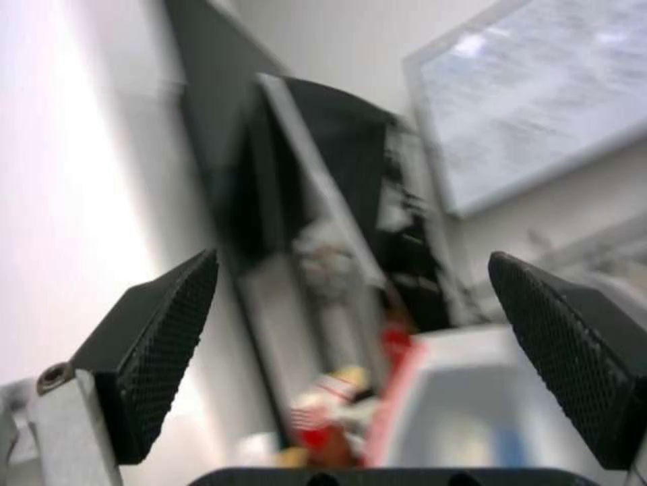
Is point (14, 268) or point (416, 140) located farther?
point (416, 140)

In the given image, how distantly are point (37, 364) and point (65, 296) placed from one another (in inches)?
6.60

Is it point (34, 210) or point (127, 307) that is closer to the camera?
point (127, 307)

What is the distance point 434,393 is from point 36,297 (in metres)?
0.90

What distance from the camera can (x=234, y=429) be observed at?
957 millimetres

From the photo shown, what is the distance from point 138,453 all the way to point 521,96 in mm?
2569

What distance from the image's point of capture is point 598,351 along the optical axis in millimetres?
75

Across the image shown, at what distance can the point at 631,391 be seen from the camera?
2.71 inches

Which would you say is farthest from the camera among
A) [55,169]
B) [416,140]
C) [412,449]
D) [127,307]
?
[416,140]

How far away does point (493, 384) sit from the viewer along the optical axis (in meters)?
0.39

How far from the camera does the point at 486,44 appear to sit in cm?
214.0

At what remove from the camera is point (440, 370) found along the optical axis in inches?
16.03

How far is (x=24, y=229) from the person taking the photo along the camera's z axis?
2.457ft

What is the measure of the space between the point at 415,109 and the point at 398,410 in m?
2.20

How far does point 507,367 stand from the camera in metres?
0.38

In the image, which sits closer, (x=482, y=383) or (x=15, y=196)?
(x=482, y=383)

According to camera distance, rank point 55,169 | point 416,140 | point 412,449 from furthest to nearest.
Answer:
1. point 416,140
2. point 55,169
3. point 412,449

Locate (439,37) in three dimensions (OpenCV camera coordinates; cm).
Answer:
(78.3, -107.7, 224.4)

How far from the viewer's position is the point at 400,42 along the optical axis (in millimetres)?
2283

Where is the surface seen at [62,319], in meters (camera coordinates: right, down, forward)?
(-0.626, 0.132, 0.766)

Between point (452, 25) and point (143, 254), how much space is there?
7.394 feet

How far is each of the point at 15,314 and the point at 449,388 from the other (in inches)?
38.75

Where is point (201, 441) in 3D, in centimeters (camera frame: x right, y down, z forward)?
(-32.0, 37.9, 83.8)
